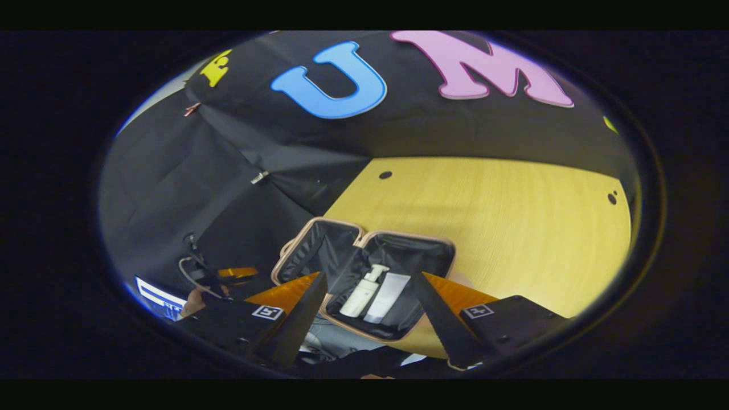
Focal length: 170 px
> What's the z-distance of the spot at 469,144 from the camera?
About 0.422 metres
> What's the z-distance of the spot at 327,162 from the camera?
About 0.775 metres
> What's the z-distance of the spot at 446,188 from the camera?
About 0.498 metres
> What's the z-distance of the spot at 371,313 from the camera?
About 0.321 metres
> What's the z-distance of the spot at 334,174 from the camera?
About 0.856 metres
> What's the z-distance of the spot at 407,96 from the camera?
About 0.324 metres
